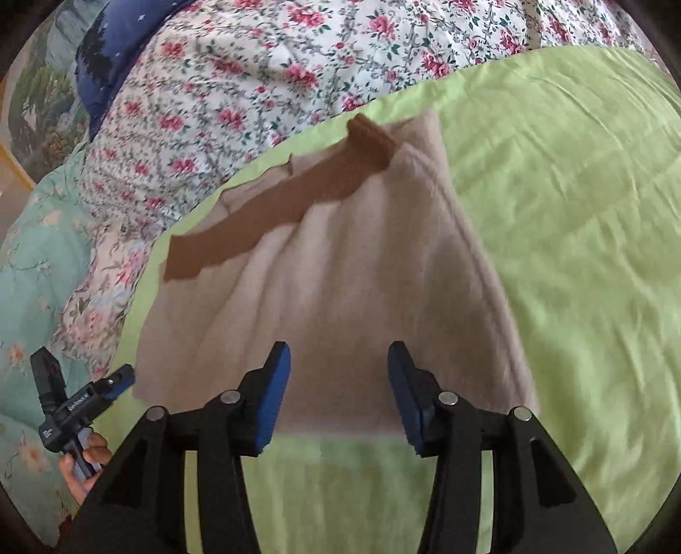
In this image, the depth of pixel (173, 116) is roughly 12.4 inches.
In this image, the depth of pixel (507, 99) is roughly 6.9 inches.
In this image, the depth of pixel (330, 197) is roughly 9.1 inches.
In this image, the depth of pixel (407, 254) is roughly 5.9 inches.
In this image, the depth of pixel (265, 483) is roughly 5.5 inches.
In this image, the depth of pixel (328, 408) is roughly 5.4 inches.
